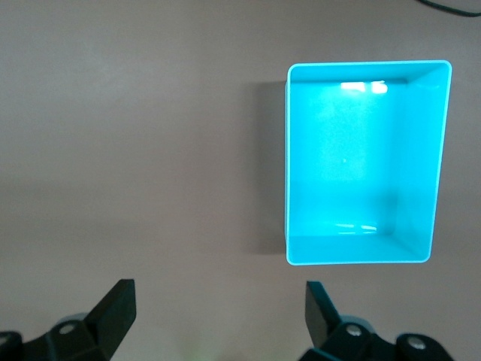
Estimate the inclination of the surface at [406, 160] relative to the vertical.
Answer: 5 deg.
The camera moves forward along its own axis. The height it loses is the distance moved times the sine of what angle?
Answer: 79 deg.
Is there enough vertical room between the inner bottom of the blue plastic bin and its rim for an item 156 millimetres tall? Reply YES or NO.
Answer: NO.
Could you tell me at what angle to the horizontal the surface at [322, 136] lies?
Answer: 0 deg.
